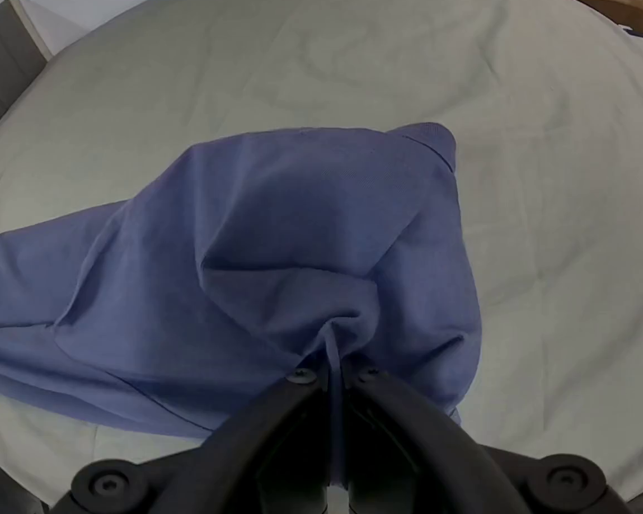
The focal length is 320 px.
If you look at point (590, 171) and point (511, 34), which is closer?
point (590, 171)

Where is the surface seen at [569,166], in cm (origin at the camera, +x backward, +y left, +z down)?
(-16.0, -16.3, -5.5)

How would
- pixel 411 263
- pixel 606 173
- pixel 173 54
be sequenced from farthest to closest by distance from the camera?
pixel 173 54, pixel 606 173, pixel 411 263

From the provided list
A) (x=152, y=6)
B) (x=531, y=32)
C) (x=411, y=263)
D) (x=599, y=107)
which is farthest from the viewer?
(x=152, y=6)

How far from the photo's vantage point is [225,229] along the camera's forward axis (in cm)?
13.0

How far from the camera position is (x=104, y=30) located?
663mm

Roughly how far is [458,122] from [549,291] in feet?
0.420

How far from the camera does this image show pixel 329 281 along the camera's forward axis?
0.125 meters

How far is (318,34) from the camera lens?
288 millimetres

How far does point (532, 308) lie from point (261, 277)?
129 mm

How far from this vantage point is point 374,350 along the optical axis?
0.120 m

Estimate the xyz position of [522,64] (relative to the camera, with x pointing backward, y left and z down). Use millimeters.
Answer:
(-212, -182, -169)

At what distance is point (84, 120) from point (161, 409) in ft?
1.292

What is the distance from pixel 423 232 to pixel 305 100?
0.166 metres

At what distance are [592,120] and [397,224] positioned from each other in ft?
0.679

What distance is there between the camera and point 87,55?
1.757 ft

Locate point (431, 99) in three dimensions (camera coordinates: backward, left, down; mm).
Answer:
(-208, -82, -117)

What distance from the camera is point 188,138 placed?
241 millimetres

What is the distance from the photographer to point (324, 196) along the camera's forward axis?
0.125 metres

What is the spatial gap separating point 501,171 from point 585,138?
8.6 cm

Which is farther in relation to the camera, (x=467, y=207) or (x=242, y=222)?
(x=467, y=207)

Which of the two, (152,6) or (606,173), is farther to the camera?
(152,6)

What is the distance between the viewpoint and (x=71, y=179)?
0.263 m
